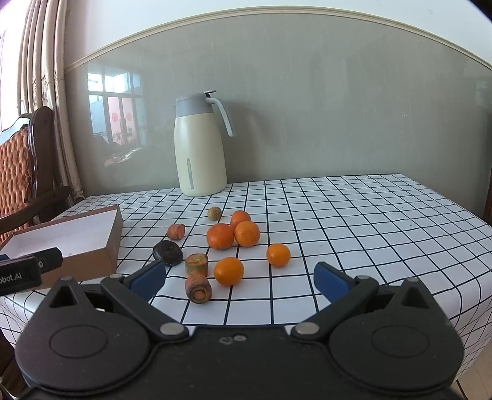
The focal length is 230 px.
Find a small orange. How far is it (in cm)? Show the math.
Pixel: (277, 252)
Edge pixels: (266, 255), (290, 255)
Span in pixels = 290 - 266 = 24 px
Physical span ~ 3.1 cm
Depth = focal length * physical span / span in pixels = 230 * 3.1 / 24 = 29.7 cm
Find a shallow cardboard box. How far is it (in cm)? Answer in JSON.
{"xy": [86, 238], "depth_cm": 40.7}
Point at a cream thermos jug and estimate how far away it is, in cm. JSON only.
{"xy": [199, 150], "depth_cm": 55.3}
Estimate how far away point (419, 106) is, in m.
0.554
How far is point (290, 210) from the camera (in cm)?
46.1
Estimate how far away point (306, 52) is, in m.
0.551
